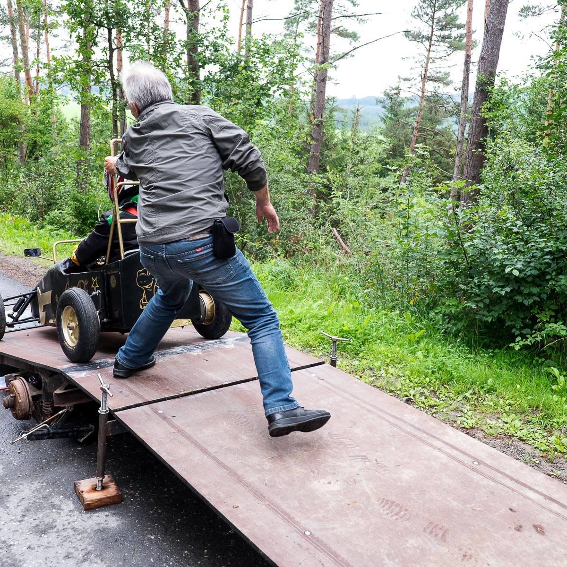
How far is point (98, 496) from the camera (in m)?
3.053
